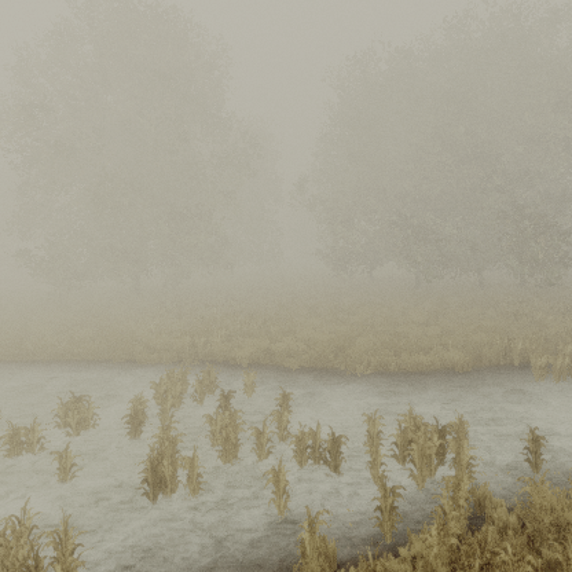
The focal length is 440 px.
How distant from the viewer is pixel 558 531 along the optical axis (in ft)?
18.4

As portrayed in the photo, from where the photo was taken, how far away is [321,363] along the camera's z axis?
13488mm

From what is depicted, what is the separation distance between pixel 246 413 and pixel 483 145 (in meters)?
21.0

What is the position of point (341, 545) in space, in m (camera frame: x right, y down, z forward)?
(0.74, 3.20, 5.85)

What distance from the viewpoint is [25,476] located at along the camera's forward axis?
28.4 feet

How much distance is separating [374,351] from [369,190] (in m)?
17.6

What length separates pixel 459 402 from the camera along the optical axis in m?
10.3

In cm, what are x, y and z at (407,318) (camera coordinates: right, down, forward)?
(521, 130, 1836)

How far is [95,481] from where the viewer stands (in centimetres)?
822

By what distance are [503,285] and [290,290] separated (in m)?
14.1

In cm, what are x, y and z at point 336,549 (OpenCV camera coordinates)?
(62, 300, 542)

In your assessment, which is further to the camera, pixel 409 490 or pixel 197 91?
pixel 197 91

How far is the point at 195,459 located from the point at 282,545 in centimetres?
187

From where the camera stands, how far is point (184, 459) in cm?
704

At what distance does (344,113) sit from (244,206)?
46.8 feet

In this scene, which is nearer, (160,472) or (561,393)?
(160,472)

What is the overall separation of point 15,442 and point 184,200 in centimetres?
2038

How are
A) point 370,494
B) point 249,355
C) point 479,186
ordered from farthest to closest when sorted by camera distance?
point 479,186, point 249,355, point 370,494

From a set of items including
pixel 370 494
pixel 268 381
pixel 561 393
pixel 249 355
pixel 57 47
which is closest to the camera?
pixel 370 494

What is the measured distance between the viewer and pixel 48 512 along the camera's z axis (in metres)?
7.43

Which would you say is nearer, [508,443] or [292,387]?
[508,443]

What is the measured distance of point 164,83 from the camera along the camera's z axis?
72.1ft

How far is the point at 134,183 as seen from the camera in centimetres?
2664
